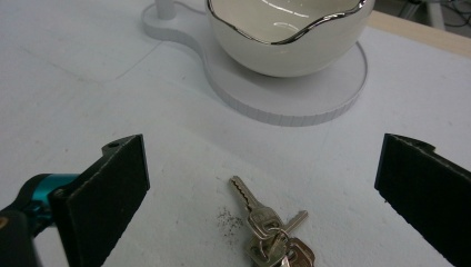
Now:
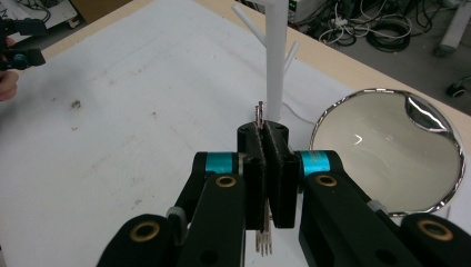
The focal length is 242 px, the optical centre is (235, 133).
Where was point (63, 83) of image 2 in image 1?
out of view
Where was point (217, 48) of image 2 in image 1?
out of view
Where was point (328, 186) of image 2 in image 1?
on the gripper
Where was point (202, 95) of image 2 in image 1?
[69, 11]
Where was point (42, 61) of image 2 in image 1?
out of view
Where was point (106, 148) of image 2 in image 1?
out of view
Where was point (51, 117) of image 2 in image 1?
out of view
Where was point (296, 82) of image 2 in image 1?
out of view
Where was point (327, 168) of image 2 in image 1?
on the gripper
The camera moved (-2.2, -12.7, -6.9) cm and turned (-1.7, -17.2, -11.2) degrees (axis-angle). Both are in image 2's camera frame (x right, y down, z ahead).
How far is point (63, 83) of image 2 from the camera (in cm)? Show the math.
In image 1: out of view, so can't triangulate
Estimated depth ≈ 46.9 cm
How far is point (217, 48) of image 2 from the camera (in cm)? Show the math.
In image 1: out of view, so can't triangulate
Estimated depth ≈ 46.7 cm
